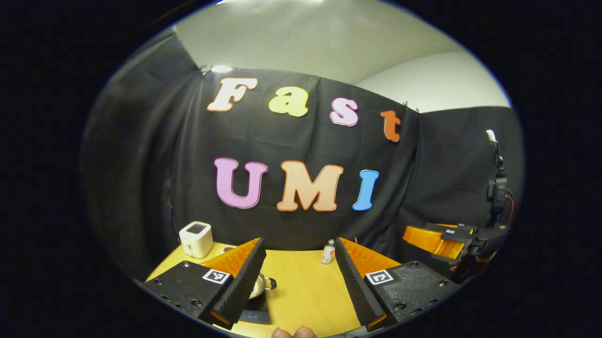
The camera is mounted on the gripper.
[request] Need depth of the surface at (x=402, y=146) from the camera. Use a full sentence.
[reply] The distance between the lens and the surface at (x=402, y=146) is 35.7 in.
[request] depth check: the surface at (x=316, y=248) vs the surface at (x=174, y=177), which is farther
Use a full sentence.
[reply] Of the surface at (x=316, y=248) and the surface at (x=174, y=177), the one sitting further away is the surface at (x=316, y=248).
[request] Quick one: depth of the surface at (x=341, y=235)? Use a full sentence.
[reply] As far as I can tell, the surface at (x=341, y=235) is 34.6 in from the camera.
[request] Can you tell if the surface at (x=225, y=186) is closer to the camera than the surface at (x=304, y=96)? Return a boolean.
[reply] True
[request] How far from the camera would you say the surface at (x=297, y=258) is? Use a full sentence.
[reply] The range from the camera to the surface at (x=297, y=258) is 29.2 in.
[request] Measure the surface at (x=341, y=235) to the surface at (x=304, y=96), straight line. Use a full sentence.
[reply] From the surface at (x=341, y=235) to the surface at (x=304, y=96) it is 42.3 in.
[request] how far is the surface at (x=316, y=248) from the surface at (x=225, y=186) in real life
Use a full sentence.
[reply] The distance of the surface at (x=225, y=186) from the surface at (x=316, y=248) is about 28.2 in.
